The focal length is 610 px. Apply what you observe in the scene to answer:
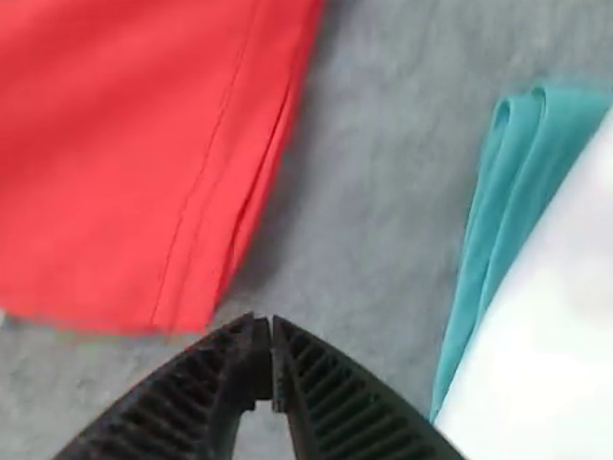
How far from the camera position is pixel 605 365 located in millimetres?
187

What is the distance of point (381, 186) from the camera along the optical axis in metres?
0.216

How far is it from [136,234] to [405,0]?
121 mm

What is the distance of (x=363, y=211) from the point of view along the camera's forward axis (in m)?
0.217

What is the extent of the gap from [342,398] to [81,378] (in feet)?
0.491

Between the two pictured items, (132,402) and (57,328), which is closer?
(132,402)

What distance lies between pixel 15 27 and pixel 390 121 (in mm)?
126

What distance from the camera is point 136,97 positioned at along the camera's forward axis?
0.675 feet

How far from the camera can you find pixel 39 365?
0.222 m

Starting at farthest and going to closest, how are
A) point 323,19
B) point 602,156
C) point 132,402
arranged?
point 323,19 > point 602,156 > point 132,402

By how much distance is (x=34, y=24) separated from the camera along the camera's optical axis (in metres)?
0.200

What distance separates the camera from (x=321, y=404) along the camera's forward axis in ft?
0.340

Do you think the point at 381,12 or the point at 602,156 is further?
the point at 381,12

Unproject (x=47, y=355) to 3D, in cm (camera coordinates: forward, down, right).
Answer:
(22.1, 4.6, -9.4)

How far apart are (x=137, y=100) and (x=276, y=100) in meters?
0.046

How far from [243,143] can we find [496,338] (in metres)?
0.106

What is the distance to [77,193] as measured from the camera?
21.0 cm

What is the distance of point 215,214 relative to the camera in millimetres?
213

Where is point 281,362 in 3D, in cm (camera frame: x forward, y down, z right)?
(12.0, 2.6, -0.5)

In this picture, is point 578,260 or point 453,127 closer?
point 578,260

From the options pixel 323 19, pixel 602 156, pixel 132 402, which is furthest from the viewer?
pixel 323 19

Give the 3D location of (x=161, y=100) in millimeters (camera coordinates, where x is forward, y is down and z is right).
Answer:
(207, -43, -49)

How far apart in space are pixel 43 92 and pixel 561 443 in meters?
0.202
